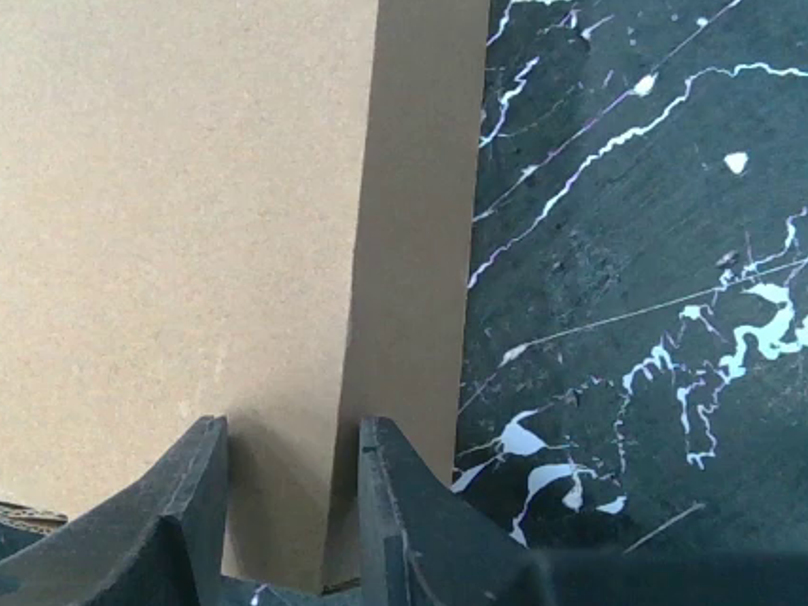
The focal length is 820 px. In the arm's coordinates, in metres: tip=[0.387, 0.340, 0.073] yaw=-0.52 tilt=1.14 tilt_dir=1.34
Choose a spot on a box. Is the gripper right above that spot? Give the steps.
Box: pixel (131, 235)
Spot straight below the gripper: (293, 435)
Gap right in the image: about -0.034 m
Gap up in the image: about 0.041 m
Image right, in the arm's axes = (cos(yaw), sin(yaw)) = (cos(-0.52), sin(-0.52)) = (0.868, -0.497)
Image up, in the arm's axes = (-sin(yaw), cos(yaw)) = (0.497, 0.868)
Move = gap right * image right + gap up * image up = -0.034 * (0.868, -0.497) + 0.041 * (0.497, 0.868) = (-0.009, 0.052) m
Goal = tip + move = (0.387, 0.340) + (-0.009, 0.052) = (0.378, 0.392) m
Distance to move = sqrt((-0.009)^2 + 0.052^2) = 0.053 m
Lined up (within 0.02 m)? 0.053 >= 0.02, so no
